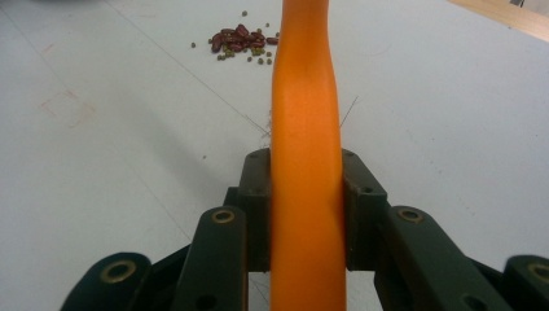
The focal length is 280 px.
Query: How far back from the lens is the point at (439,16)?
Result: ~32.2 cm
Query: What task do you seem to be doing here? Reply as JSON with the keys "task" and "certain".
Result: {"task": "using a held orange tool near a small pile of beans, possibly to sweep or gather them", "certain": false}
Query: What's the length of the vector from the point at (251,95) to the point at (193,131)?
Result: ~6.1 cm
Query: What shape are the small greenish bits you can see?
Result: They look small and round.
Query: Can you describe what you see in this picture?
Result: My dark gripper is holding a long orange object, perhaps a handle, over a whitish surface with a small pile of dark red and greenish bean-like bits on it.
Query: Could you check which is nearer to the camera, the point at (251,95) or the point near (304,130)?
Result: The point near (304,130)
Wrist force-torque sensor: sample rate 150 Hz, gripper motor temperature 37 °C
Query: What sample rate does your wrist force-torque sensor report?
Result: It reports a sample rate of 150 Hz.
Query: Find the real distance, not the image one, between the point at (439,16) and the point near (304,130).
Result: ~33.3 cm
